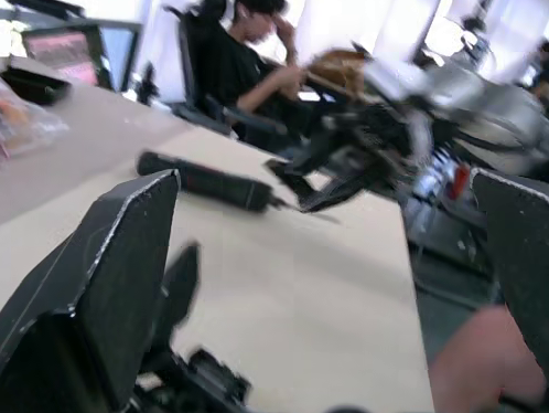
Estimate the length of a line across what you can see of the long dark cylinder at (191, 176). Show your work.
Physical span ≈ 17.4 cm
Edges: (138, 160), (271, 201)
Span in the image = √((271 − 138)² + (201 − 160)²) = 139 px
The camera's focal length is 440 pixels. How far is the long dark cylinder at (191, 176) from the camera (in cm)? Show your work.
Distance = focal length × physical span / span in the image = 440 × 17.4 / 139 = 55.1 cm
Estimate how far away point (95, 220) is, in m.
0.071
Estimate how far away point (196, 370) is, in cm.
22.0
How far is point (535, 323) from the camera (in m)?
0.078
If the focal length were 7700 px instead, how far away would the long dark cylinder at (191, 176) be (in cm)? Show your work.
Distance = focal length × physical span / span in the image = 7700 × 17.4 / 139 = 963.9 cm
